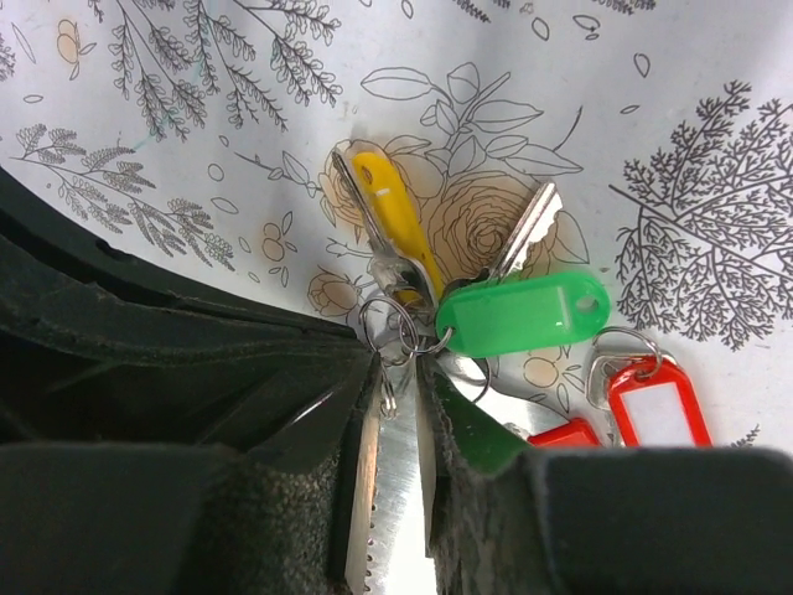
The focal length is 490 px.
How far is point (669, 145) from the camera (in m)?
0.114
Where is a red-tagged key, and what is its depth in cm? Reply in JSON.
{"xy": [657, 412], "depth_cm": 13.6}
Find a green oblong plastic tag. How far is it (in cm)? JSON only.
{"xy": [560, 309], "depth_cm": 13.2}
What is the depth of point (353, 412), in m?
0.096
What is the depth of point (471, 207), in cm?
13.7
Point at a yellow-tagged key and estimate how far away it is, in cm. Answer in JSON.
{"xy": [378, 179], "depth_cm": 13.8}
